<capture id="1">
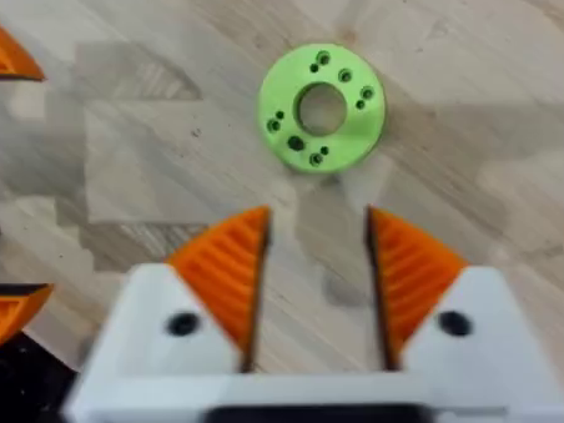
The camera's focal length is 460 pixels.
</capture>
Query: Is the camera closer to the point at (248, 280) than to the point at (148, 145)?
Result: yes
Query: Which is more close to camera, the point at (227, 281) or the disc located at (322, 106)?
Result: the point at (227, 281)
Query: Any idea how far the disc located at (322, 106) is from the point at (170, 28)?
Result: approx. 128 millimeters
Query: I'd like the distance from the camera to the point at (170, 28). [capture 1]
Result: approx. 342 millimeters
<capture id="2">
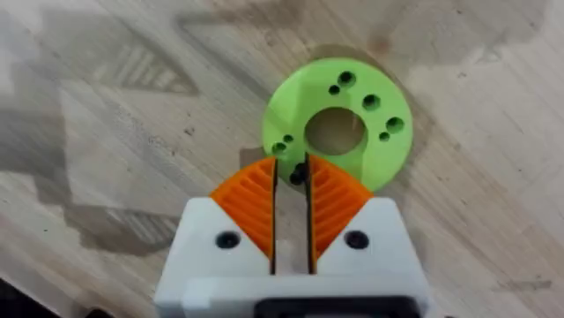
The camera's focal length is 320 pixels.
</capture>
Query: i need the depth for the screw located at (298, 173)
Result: approx. 200 millimeters
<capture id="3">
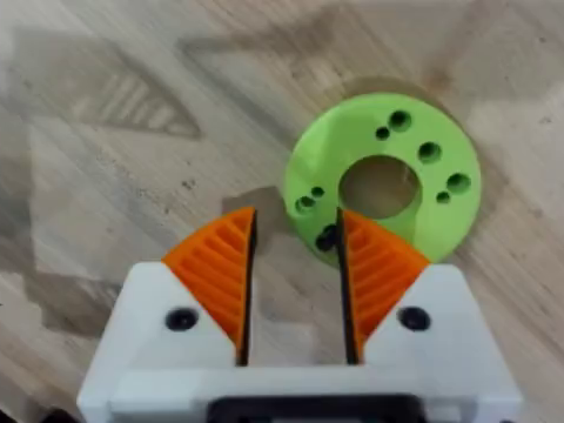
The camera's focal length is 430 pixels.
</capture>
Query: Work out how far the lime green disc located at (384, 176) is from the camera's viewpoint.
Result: approx. 211 millimeters
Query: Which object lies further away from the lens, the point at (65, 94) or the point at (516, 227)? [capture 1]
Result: the point at (65, 94)
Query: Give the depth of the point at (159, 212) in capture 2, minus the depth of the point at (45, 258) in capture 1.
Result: -152 millimeters
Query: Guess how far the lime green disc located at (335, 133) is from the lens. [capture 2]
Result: approx. 209 millimeters
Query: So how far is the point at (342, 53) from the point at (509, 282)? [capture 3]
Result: approx. 144 millimeters
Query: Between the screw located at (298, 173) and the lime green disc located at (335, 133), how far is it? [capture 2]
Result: approx. 37 millimeters
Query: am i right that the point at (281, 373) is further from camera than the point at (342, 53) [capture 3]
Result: no
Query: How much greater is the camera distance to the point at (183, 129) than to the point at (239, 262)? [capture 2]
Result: approx. 97 millimeters
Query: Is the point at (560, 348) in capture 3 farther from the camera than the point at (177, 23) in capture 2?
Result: yes
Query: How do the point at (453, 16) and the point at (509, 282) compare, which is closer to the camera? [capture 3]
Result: the point at (453, 16)
